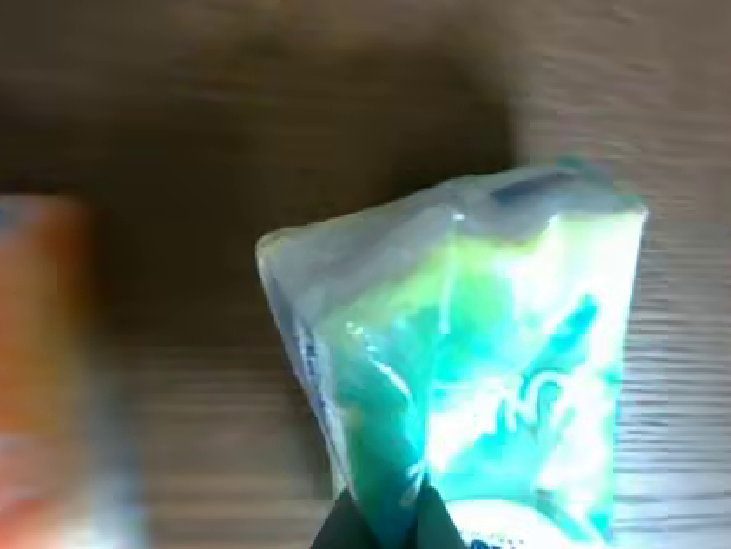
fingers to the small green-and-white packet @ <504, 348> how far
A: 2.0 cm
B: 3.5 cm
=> B
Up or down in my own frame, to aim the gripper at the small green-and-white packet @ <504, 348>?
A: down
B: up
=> B
